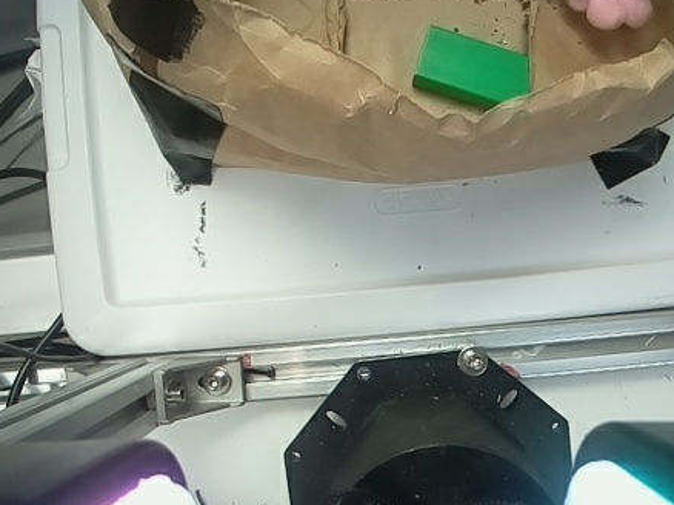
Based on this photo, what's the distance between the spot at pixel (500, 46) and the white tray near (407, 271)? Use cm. 13.4 cm
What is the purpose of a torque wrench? A torque wrench tightens a fastener to a chosen amount of torque.
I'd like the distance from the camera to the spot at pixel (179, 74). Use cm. 18.1 cm
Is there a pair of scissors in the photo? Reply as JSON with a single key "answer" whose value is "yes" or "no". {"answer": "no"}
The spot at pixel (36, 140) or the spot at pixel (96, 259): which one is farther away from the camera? The spot at pixel (36, 140)
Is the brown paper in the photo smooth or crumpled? The brown paper is crumpled and creased.
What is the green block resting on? Brown paper
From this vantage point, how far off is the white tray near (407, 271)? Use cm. 29.0 cm
